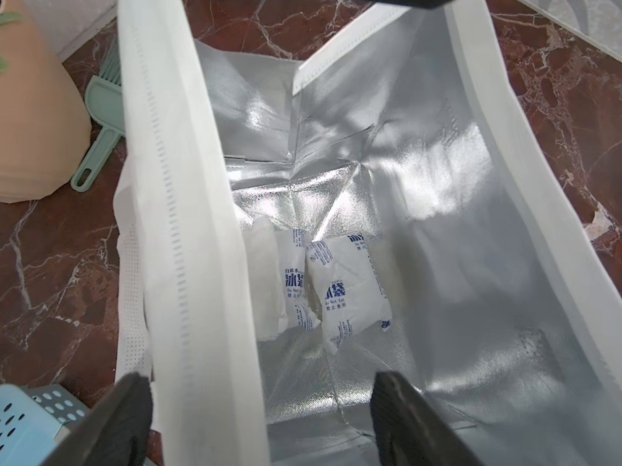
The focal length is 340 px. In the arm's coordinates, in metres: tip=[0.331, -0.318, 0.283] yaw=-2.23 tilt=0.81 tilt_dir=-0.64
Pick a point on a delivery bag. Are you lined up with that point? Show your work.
Delivery bag: at (187, 211)
Where the gripper would land if lowered vertically: (261, 390)
Error right in the picture ≈ -0.024 m
Error up in the picture ≈ 0.049 m
Picture right, in the arm's axes = (cos(yaw), sin(yaw)) = (cos(-2.23), sin(-2.23)) = (-0.612, -0.790)
Picture up, in the arm's axes = (-sin(yaw), cos(yaw)) = (0.790, -0.612)
Move = error right × picture right + error up × picture up = -0.024 × (-0.612, -0.790) + 0.049 × (0.790, -0.612) = (0.053, -0.011) m
Target = tip + move = (0.331, -0.318) + (0.053, -0.011) = (0.384, -0.329) m
Length of the move = √(0.053² + (-0.011)²) = 0.054 m
Lined up (within 0.02 m)? 0.054 ≥ 0.02, so no
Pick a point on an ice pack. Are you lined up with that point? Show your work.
Ice pack: at (351, 289)
Where the gripper would land if lowered vertically: (261, 390)
Error right in the picture ≈ 0.085 m
Error up in the picture ≈ 0.049 m
Picture right, in the arm's axes = (cos(yaw), sin(yaw)) = (cos(-2.23), sin(-2.23)) = (-0.612, -0.790)
Picture up, in the arm's axes = (-sin(yaw), cos(yaw)) = (0.790, -0.612)
Move = error right × picture right + error up × picture up = 0.085 × (-0.612, -0.790) + 0.049 × (0.790, -0.612) = (-0.013, -0.097) m
Target = tip + move = (0.331, -0.318) + (-0.013, -0.097) = (0.318, -0.415) m
Length of the move = √((-0.013)² + (-0.097)²) = 0.098 m
Lined up (within 0.02 m)? 0.098 ≥ 0.02, so no
